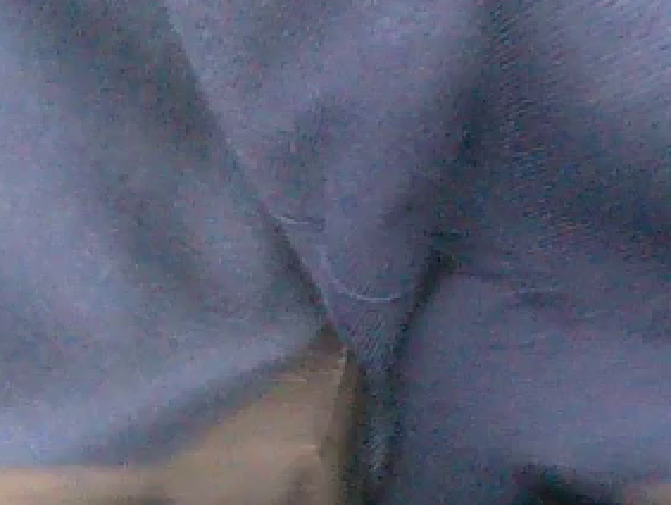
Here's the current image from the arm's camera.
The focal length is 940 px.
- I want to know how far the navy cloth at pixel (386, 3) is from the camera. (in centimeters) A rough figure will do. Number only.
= 11
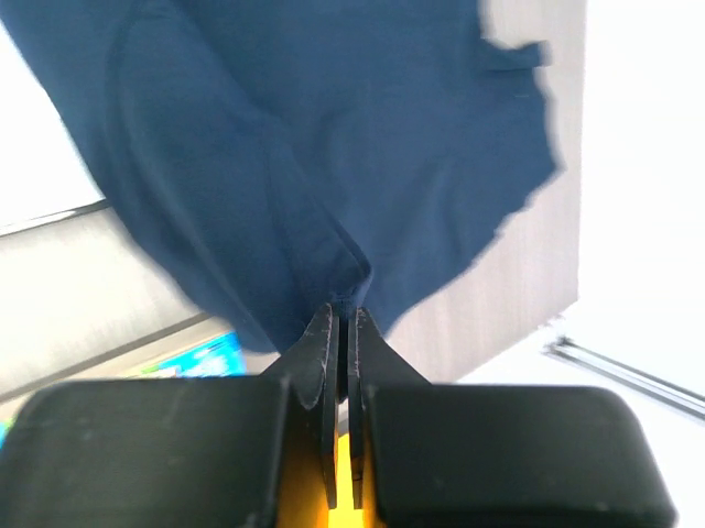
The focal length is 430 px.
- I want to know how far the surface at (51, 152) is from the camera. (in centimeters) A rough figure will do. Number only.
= 26
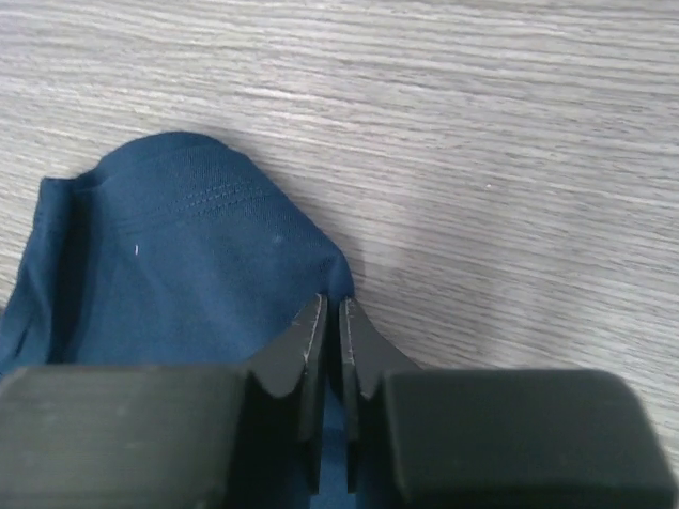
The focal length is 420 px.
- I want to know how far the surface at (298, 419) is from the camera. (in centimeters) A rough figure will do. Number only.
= 7
